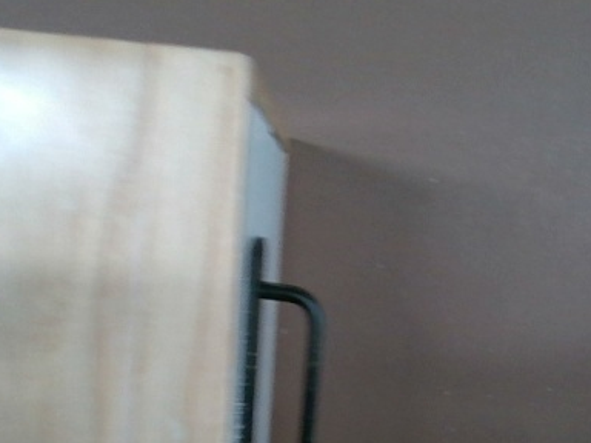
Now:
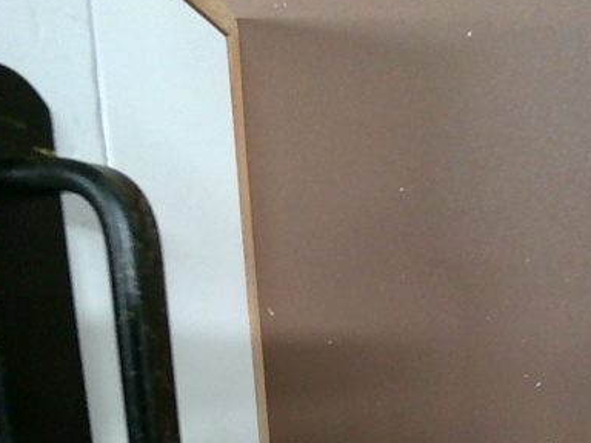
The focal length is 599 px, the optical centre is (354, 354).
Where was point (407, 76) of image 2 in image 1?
[393, 197]
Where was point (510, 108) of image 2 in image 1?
[452, 228]
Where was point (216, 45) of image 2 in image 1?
[280, 161]
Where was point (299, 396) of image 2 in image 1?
[295, 389]
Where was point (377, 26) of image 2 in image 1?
[379, 163]
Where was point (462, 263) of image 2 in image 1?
[412, 316]
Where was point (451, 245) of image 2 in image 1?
[407, 304]
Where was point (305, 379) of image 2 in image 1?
[301, 378]
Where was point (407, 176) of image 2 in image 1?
[385, 258]
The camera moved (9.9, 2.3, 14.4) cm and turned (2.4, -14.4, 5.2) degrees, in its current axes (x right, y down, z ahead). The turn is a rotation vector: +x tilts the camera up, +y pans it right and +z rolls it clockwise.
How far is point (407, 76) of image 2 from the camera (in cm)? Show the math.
Same point in image 1: (393, 197)
Lens distortion: small
With the camera's turn undone = (393, 197) rotated by (-2.4, 14.4, -5.2) degrees = (534, 207)
Disparity in y = 207 - 76 = 131 px
Pixels from centre = 207 - 354 = -147 px
Depth = (focal length × move down - pixels from centre × move ahead) / disparity = (599 × 2.3 - (-147) × 14.4) / 131 = (1377.7 - (-2116.8)) / 131 = 3494.5 / 131 = 26.7 cm
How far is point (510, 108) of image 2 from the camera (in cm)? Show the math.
Same point in image 1: (452, 228)
Lens distortion: small
With the camera's turn undone = (452, 228) rotated by (-2.4, 14.4, -5.2) degrees = (603, 230)
Disparity in y = 230 - 108 = 122 px
Pixels from centre = 230 - 354 = -124 px
Depth = (focal length × move down - pixels from centre × move ahead) / disparity = (599 × 2.3 - (-124) × 14.4) / 122 = (1377.7 - (-1785.6)) / 122 = 3163.3 / 122 = 25.9 cm
